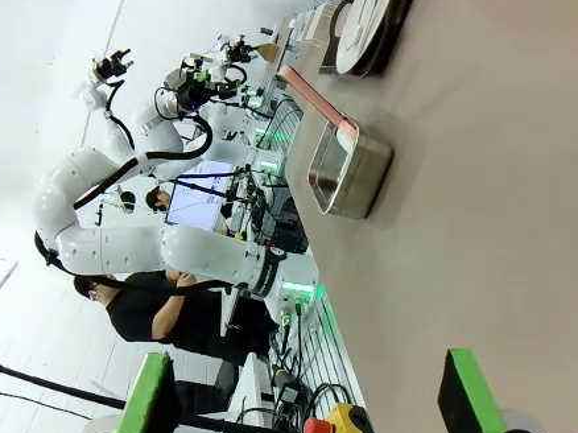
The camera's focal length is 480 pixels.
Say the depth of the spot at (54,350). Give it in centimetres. 344.7 centimetres, roughly.
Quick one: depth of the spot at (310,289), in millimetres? About 1140 millimetres.
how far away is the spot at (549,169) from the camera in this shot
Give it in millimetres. 313 millimetres, roughly.
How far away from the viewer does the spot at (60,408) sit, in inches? The spot at (60,408) sits about 106.2 inches away.
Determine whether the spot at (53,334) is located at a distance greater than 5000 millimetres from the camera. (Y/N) N.
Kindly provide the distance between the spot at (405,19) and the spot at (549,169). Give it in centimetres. It comes to 47.1 centimetres.
